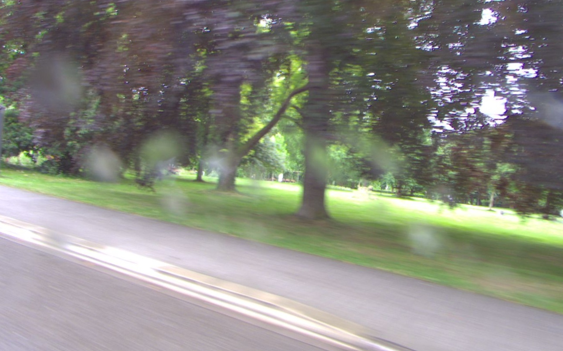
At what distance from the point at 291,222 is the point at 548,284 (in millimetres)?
6263

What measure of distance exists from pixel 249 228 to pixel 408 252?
3611 mm

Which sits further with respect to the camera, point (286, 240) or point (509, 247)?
point (509, 247)

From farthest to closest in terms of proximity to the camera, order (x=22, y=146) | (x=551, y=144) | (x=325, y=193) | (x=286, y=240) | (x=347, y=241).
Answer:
(x=22, y=146) > (x=325, y=193) > (x=347, y=241) > (x=286, y=240) > (x=551, y=144)

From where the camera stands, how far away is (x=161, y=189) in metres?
21.4

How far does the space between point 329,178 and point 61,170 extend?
1535cm

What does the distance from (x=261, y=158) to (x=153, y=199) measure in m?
19.6

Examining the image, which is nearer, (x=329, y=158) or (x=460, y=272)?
(x=460, y=272)

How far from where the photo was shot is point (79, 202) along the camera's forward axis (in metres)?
11.5

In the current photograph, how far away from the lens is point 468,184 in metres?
17.8

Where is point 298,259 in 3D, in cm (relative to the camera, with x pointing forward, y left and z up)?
(725, -28, -138)

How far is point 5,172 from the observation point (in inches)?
724

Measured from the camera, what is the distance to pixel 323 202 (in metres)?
12.4

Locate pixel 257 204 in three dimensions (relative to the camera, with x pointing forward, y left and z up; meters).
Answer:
(19.92, 1.14, -1.28)

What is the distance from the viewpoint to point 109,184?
20564 mm

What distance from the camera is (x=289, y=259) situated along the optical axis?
7197 mm

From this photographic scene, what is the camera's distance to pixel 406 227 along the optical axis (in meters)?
15.8

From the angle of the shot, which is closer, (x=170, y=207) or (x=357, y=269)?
(x=357, y=269)

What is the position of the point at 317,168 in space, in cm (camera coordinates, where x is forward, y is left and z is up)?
(1227, -101, 18)

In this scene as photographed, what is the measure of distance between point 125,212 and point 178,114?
319 cm

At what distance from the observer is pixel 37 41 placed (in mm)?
9322

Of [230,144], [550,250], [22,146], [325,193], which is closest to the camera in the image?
[325,193]

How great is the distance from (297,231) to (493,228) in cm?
1372
